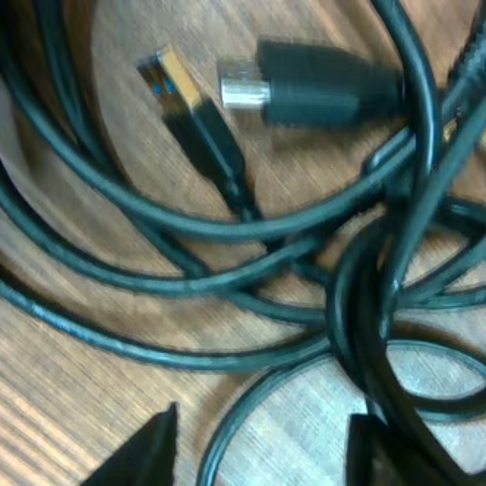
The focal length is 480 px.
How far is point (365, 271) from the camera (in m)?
0.111
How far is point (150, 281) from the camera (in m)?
0.122
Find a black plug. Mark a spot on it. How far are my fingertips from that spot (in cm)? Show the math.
Where the fingertips would meet: pixel (268, 436), depth: about 9.5 cm
Black plug: pixel (313, 87), depth: about 10.6 cm
Forward = object depth - fingertip depth = 10.6 - 9.5 = 1.1 cm
Right of the fingertips: about 1.0 cm
Down from the fingertips: about -7.4 cm
Straight-line distance = sqrt(forward^2 + right^2 + down^2) = sqrt(1.1^2 + 1.0^2 + (-7.4)^2) = 7.5 cm
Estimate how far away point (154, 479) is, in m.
0.077
